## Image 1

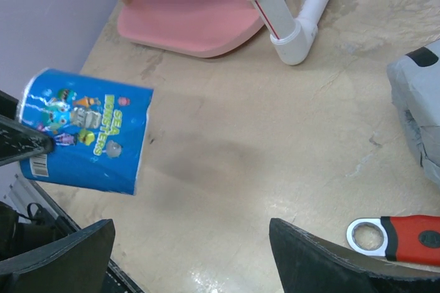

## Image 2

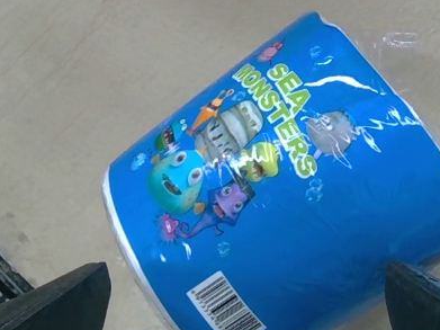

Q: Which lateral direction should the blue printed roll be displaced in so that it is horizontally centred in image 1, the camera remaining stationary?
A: right
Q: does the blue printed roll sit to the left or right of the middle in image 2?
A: right
